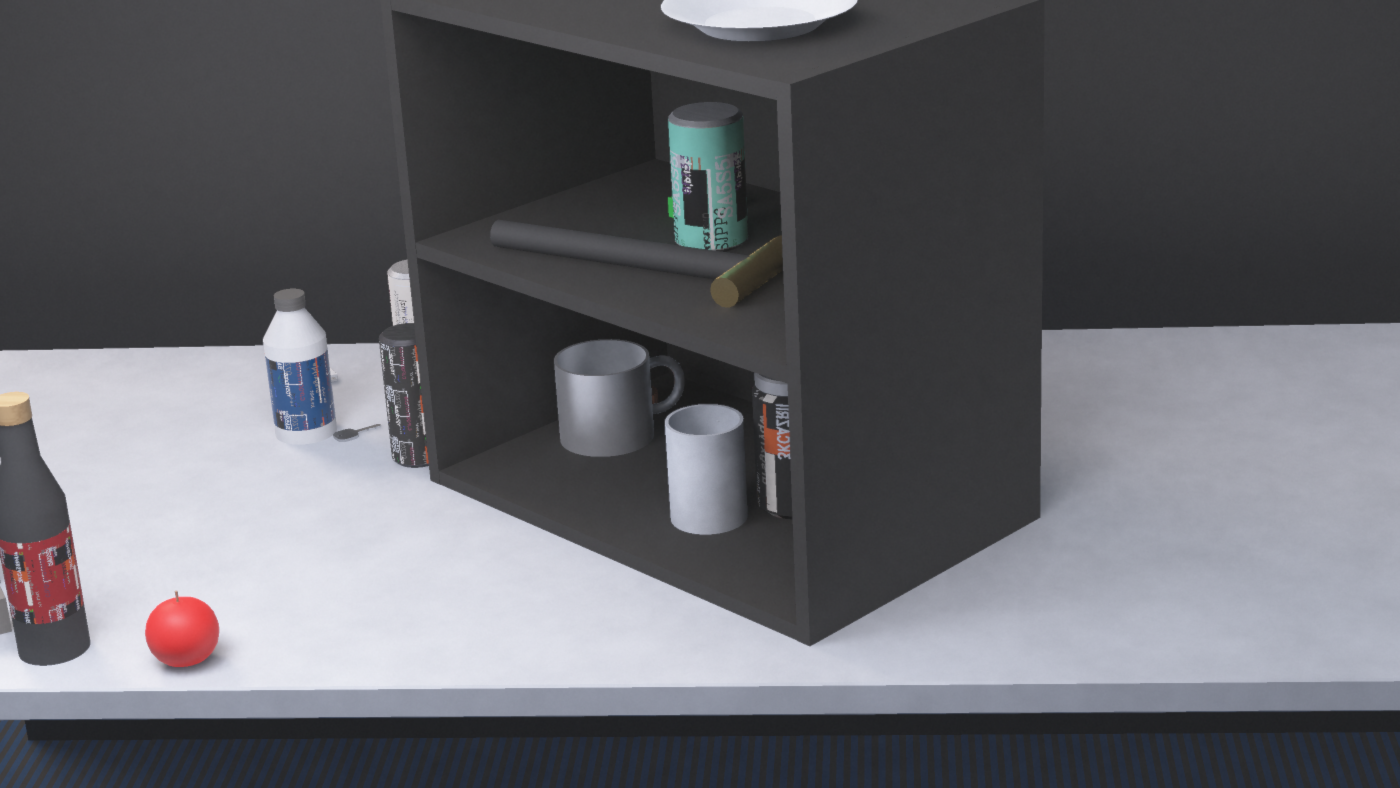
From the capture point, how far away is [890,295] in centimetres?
193.1

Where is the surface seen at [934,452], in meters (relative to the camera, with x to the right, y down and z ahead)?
(0.198, 0.049, 2.027)

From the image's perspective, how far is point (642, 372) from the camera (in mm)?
2288

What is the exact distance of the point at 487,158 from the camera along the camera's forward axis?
223.1 centimetres

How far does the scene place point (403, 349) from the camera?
227.7 cm

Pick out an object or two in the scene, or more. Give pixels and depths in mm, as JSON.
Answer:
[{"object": "bottle", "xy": [298, 373], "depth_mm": 2365}]

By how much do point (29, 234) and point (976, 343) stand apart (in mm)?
1309

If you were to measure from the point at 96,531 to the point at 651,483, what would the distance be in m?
0.520

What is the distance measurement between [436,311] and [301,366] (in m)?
0.202

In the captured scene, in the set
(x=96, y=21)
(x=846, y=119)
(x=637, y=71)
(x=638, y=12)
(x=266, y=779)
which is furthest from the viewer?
(x=266, y=779)

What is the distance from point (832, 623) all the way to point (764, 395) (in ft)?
0.774

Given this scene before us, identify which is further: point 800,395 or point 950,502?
point 950,502

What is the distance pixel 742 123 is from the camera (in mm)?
2104

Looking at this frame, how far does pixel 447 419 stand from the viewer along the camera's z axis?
227.8cm

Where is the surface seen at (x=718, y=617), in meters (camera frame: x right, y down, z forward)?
(0.016, 0.189, 2.026)

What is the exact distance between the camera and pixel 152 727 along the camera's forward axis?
121.87 inches

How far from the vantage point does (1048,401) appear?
2402 millimetres

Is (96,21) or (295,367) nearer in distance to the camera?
(295,367)
